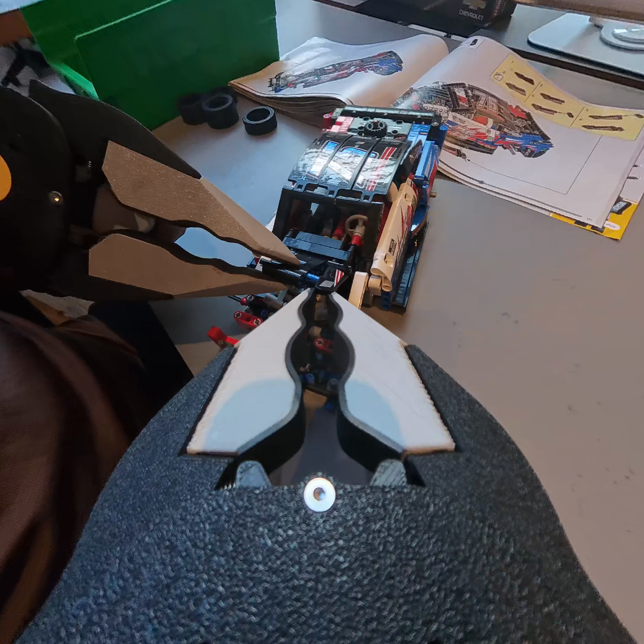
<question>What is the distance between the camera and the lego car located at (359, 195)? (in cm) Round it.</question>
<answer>18</answer>
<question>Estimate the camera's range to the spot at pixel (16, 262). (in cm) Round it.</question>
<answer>13</answer>
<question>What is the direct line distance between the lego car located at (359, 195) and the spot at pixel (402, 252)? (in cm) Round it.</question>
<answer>5</answer>
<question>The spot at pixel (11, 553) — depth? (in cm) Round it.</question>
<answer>15</answer>
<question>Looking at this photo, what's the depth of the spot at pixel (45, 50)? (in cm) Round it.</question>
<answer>39</answer>
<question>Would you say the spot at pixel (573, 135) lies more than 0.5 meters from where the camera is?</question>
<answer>No</answer>
